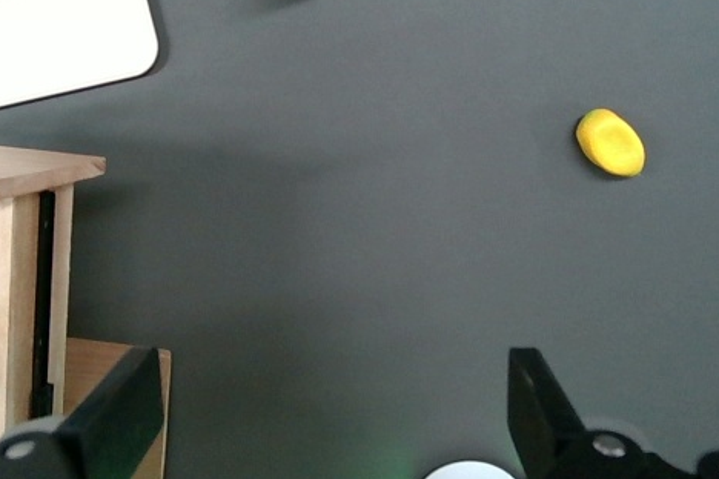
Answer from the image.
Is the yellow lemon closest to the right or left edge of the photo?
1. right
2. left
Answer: 1
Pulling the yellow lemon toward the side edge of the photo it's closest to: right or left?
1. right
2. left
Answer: 1
